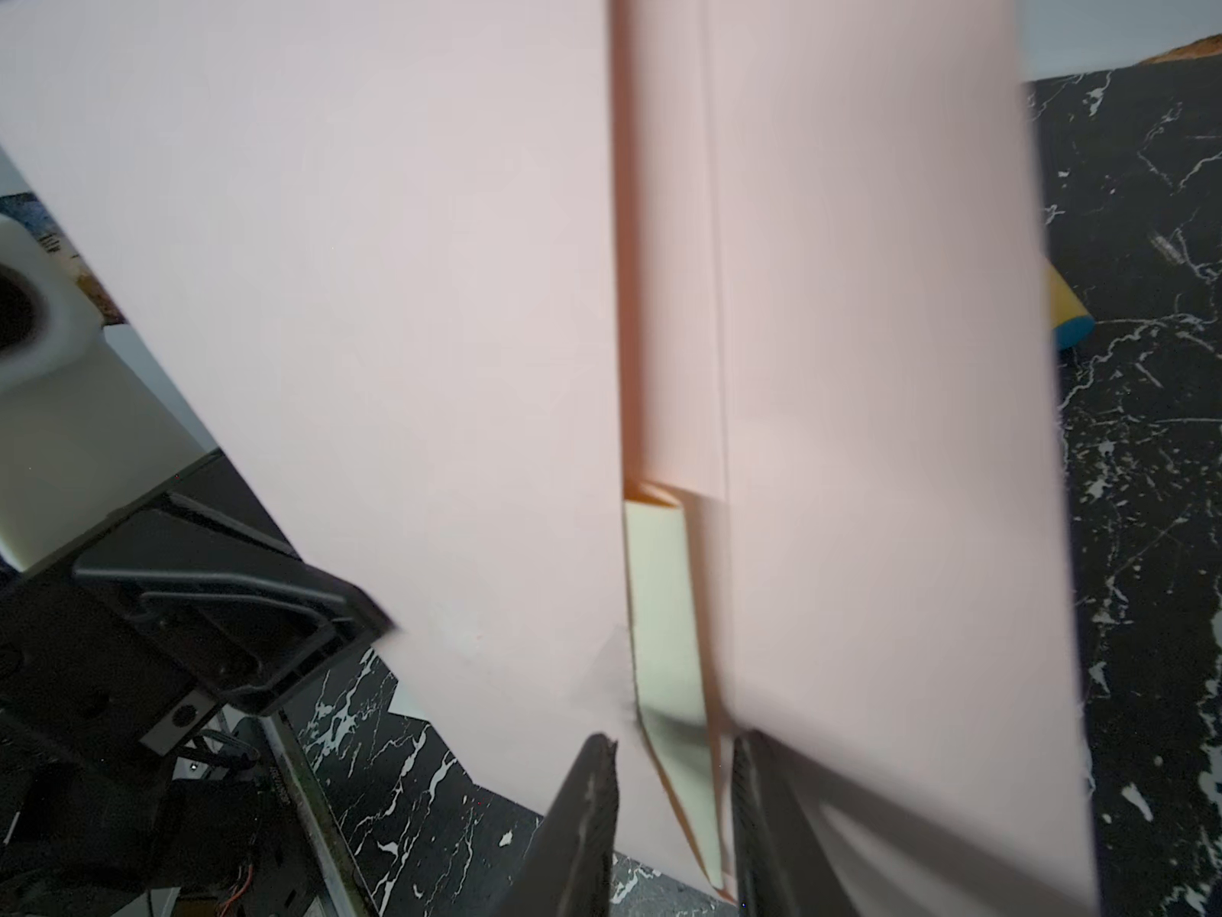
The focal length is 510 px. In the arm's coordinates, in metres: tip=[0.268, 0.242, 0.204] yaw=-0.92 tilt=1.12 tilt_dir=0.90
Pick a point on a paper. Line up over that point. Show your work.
Paper: pixel (360, 318)
Spot straight below the gripper: (678, 757)
Offset right in the image ≈ -0.013 m
Offset up in the image ≈ 0.042 m
Image right, in the arm's axes = (cos(yaw), sin(yaw)) = (cos(-0.92), sin(-0.92)) = (0.606, -0.796)
Image up, in the arm's axes = (-sin(yaw), cos(yaw)) = (0.796, 0.606)
Move = offset right * image right + offset up * image up = -0.013 * (0.606, -0.796) + 0.042 * (0.796, 0.606) = (0.026, 0.036) m
New position = tip + move = (0.268, 0.242) + (0.026, 0.036) = (0.294, 0.278) m
Distance to move = sqrt(0.026^2 + 0.036^2) = 0.044 m
Lined up already (within 0.02 m)? 0.044 >= 0.02, so no
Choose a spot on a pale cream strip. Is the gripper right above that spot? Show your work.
Pale cream strip: pixel (661, 604)
Spot straight below the gripper: (678, 757)
Offset right in the image ≈ 0.012 m, ignoring height (the point only appears left of the landing spot because of the viewpoint)
Offset up in the image ≈ 0.015 m
Image right, in the arm's axes = (cos(yaw), sin(yaw)) = (cos(-0.92), sin(-0.92)) = (0.606, -0.796)
Image up, in the arm's axes = (-sin(yaw), cos(yaw)) = (0.796, 0.606)
Move = offset right * image right + offset up * image up = 0.012 * (0.606, -0.796) + 0.015 * (0.796, 0.606) = (0.019, 0.000) m
New position = tip + move = (0.268, 0.242) + (0.019, 0.000) = (0.287, 0.242) m
Distance to move = sqrt(0.019^2 + 0.000^2) = 0.019 m
Lined up (within 0.02 m)? 0.019 < 0.02, so yes
